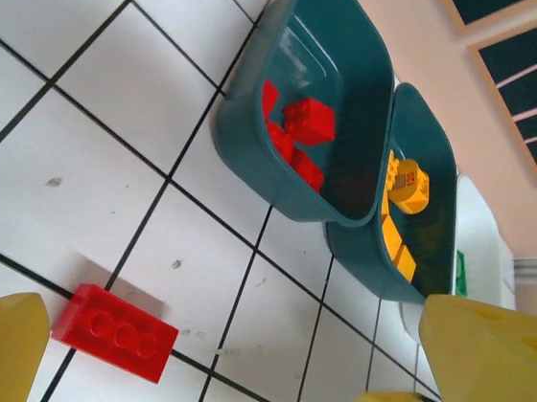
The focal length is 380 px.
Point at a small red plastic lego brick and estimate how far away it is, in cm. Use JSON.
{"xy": [99, 324], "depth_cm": 20.2}
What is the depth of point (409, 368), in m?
0.445
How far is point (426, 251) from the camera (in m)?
0.450
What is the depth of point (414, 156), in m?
0.516
